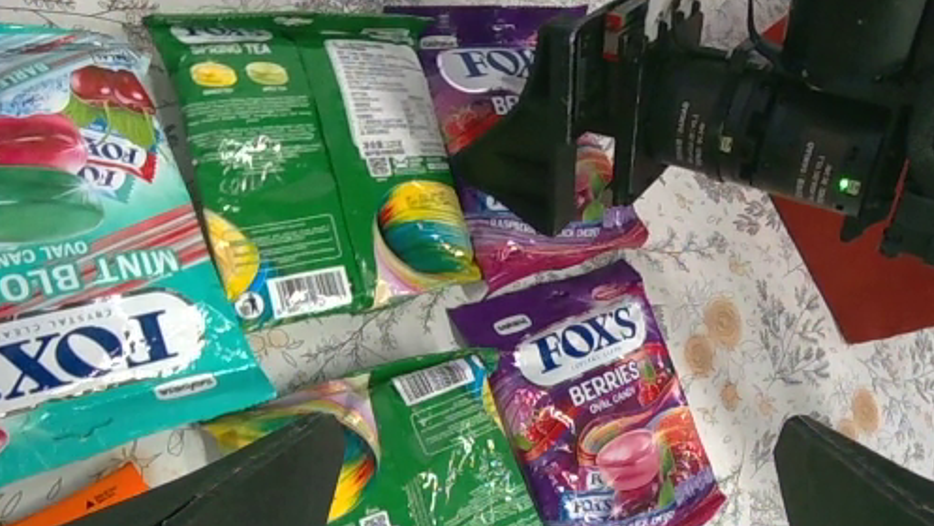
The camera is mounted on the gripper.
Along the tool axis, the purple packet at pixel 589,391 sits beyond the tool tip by 6.3 inches.
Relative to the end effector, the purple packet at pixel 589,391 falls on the right.
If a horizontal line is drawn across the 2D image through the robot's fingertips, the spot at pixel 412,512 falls below it.
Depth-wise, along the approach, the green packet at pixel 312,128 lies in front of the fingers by 8.4 inches.
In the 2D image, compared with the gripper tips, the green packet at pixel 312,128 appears higher.
